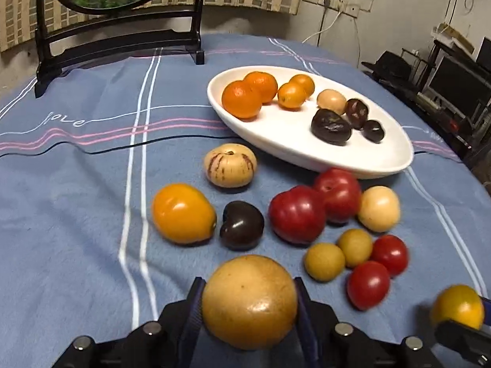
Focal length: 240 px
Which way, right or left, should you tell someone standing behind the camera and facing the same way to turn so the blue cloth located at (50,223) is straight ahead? left
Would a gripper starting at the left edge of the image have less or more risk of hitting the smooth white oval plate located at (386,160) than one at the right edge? less
